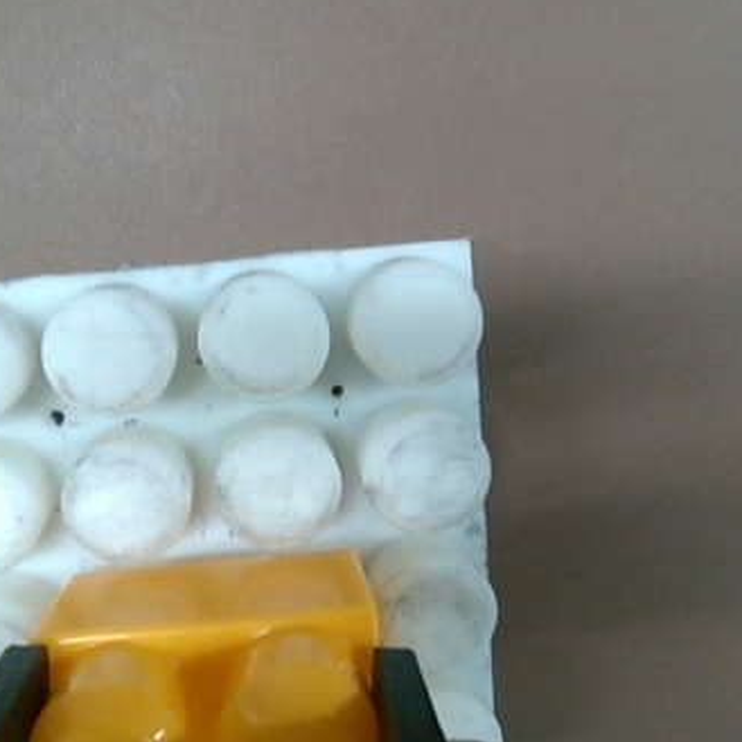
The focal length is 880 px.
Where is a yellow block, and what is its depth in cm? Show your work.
Location: (199, 670)
Endpoints: (45, 711), (368, 680)
Apparent size = sqrt((368 - 45)^2 + (711 - 680)^2) = 324 px
Actual size: about 5.4 cm
Depth = focal length * actual size / apparent size = 880 * 5.4 / 324 = 14.7 cm
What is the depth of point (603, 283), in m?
0.20
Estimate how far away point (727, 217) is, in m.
0.20
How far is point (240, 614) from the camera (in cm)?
16.2
